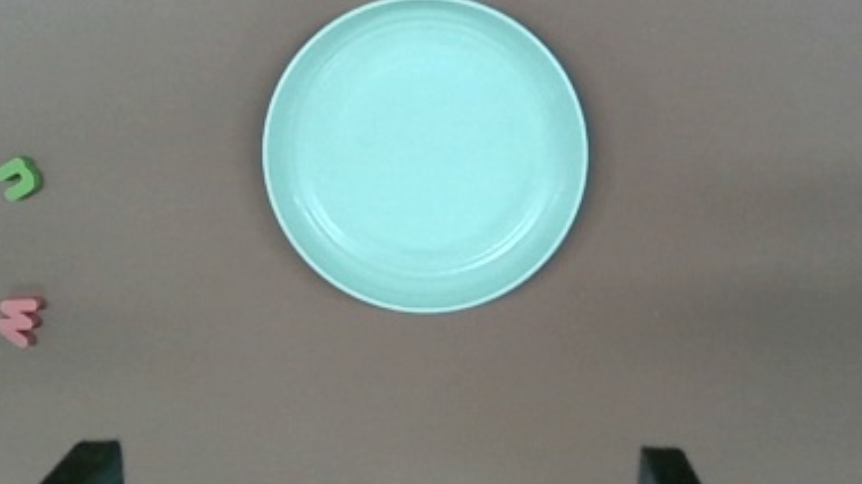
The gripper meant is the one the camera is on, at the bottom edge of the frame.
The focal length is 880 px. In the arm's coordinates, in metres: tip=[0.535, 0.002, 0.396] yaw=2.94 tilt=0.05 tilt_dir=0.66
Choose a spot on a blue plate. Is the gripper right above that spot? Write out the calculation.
Blue plate: pixel (424, 157)
Where the gripper would land: (445, 145)
Gap right in the picture ≈ -0.013 m
Gap up in the picture ≈ -0.007 m
Picture right, in the arm's axes = (cos(yaw), sin(yaw)) = (cos(2.94), sin(2.94)) = (-0.980, 0.200)
Picture up, in the arm's axes = (-sin(yaw), cos(yaw)) = (-0.200, -0.980)
Move = gap right · picture right + gap up · picture up = -0.013 · (-0.980, 0.200) + (-0.007) · (-0.200, -0.980) = (0.014, 0.004) m
New position = tip + move = (0.535, 0.002) + (0.014, 0.004) = (0.549, 0.006) m
Distance to move = √(0.014² + 0.004²) = 0.015 m
Lined up (within 0.02 m)? 0.015 < 0.02, so yes
